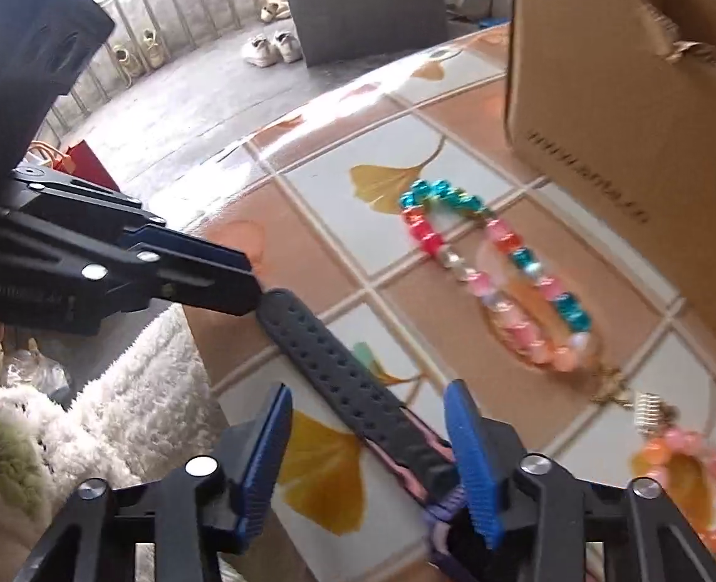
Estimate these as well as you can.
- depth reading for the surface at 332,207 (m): 0.187
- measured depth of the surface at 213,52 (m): 1.615
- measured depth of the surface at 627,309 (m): 0.131
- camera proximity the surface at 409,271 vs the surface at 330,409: surface at 330,409
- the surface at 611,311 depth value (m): 0.132
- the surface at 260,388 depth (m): 0.145
